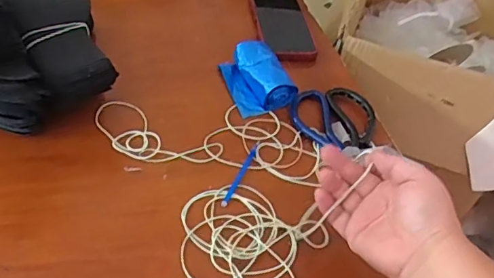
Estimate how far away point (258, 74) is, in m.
0.653
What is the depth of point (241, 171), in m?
0.568
